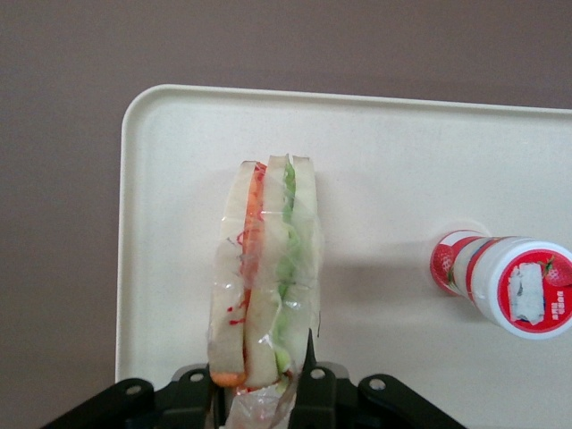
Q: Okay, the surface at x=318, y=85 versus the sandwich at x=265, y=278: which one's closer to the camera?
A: The sandwich at x=265, y=278.
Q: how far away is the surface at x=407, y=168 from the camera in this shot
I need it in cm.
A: 26.2 cm.
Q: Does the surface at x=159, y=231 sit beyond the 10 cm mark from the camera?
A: Yes.
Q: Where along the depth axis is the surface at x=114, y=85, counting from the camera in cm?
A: 25.6 cm.
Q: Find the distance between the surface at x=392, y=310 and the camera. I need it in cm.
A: 26.7 cm.
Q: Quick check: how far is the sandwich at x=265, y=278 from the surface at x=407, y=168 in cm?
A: 17.9 cm.
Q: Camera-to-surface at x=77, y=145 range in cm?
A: 25.8 cm.
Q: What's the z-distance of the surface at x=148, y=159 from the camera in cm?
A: 25.6 cm.
